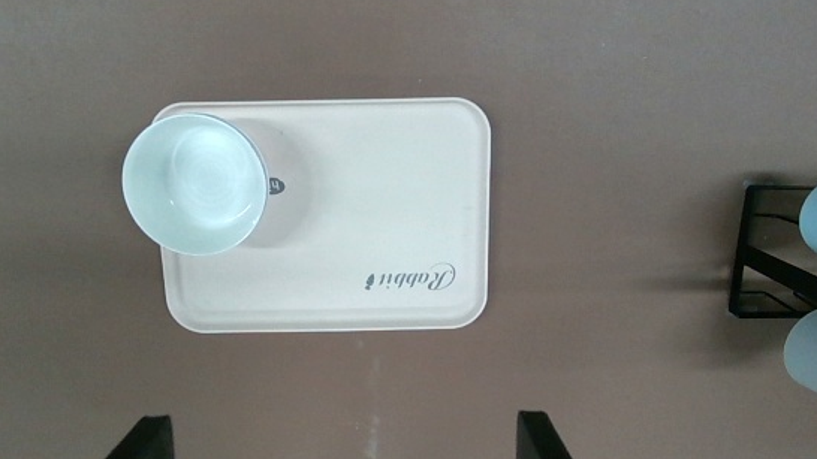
Q1. Looking at the image, how far left or right of the fingertips is the light blue cup at (195, 172)? Measure in cm.
A1. 16 cm to the left.

Q2. Tell me the up/down offset of the light blue cup at (195, 172) relative to the end effector's line of sight in the wrist image. Measure in cm.
A2. 6 cm up.

Q3. How far should I advance the hand so its fingertips are level with the light blue cup at (195, 172)? Measure in cm.
A3. ~36 cm.

